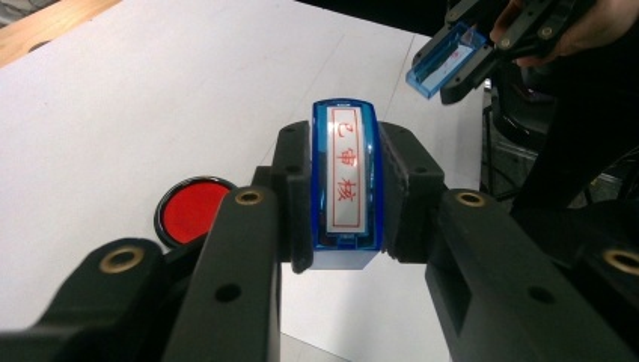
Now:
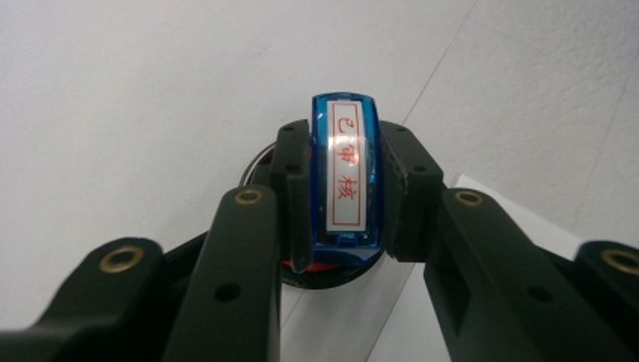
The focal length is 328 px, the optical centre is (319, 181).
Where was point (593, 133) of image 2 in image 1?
hidden
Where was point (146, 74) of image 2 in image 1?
[97, 159]
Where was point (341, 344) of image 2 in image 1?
hidden
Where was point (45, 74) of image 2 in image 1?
[25, 164]
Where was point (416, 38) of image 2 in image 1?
[264, 128]
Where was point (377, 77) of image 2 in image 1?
[241, 150]
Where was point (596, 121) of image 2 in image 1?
hidden
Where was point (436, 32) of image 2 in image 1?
[275, 125]
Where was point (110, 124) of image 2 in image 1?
[72, 188]
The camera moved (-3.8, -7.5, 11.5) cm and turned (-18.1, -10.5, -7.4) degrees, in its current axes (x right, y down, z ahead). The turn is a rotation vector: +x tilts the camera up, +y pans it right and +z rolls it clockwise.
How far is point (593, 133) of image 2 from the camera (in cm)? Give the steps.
In image 1: hidden, so can't triangulate
Depth ≈ 16.5 cm
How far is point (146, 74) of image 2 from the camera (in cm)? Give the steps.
In image 1: (97, 159)
Lens distortion: small
With the camera's turn undone = (97, 159) rotated by (18.1, 10.5, 7.4) degrees = (173, 32)
Parallax in y = 32 - 74 = -42 px
Pixels from centre = 32 - 181 = -149 px
Depth = (focal length · move down - pixels from centre · move ahead) / parallax = (328 · (-7.5) - (-149) · 11.5) / (-42) = (-2460 - (-1713.5)) / (-42) = -746.5 / (-42) = 17.8 cm
